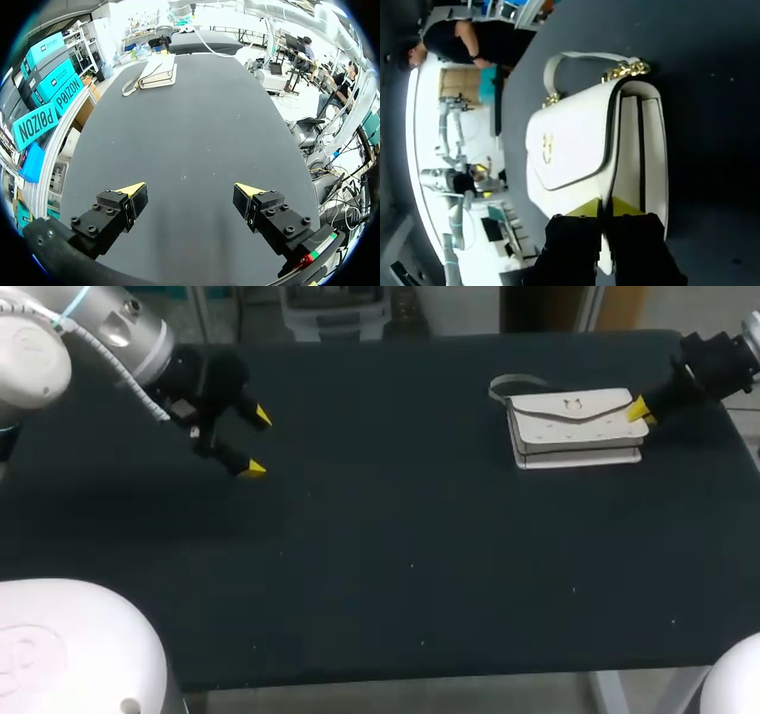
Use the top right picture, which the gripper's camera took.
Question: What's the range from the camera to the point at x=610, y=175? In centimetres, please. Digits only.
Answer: 10.4

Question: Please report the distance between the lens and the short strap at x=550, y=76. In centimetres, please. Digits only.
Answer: 30.0

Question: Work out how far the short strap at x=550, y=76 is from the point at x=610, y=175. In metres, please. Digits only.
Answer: 0.248

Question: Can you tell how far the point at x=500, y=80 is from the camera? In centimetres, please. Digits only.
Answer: 152.5

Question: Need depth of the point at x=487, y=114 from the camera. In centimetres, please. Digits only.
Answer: 304.3

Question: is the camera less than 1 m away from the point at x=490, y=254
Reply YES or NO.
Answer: NO.

